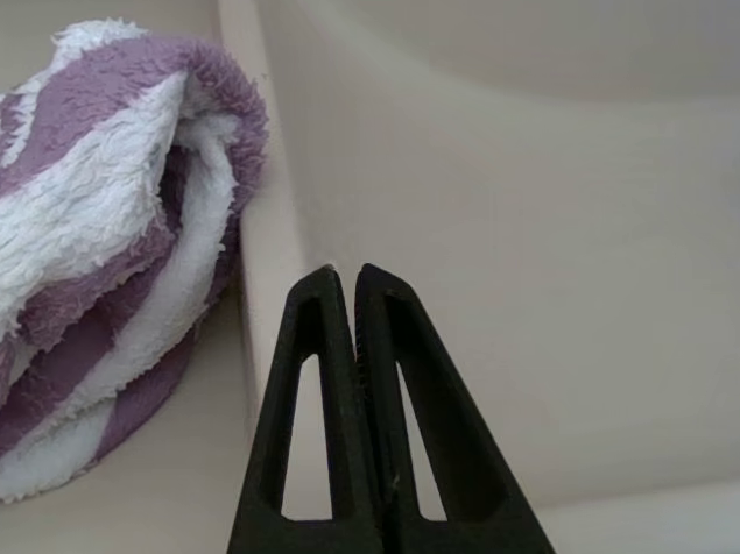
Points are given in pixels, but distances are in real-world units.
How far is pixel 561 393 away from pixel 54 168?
0.200m

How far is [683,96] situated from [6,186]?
1.268 ft

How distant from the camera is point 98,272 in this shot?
0.154m

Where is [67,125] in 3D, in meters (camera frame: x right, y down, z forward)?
(-0.063, -0.032, 0.152)

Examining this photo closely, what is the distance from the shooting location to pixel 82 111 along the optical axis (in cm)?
15.3

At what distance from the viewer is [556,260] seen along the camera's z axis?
343mm

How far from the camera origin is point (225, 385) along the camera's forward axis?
0.758 feet

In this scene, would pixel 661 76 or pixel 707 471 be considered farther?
pixel 661 76

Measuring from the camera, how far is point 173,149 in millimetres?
178

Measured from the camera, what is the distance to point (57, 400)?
0.193 meters

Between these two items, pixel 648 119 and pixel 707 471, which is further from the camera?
pixel 648 119

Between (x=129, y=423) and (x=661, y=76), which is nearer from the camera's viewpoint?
(x=129, y=423)

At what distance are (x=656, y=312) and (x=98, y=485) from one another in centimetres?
23.1

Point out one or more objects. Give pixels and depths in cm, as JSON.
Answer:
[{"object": "purple-and-white striped towel", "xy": [1, 269], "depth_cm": 14.5}, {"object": "sink basin", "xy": [583, 281], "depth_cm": 33.4}]

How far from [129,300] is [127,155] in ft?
0.139

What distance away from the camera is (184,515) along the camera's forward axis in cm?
19.8

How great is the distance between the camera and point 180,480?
0.206 metres

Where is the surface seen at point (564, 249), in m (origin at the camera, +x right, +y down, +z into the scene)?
(0.084, -0.011, 0.349)
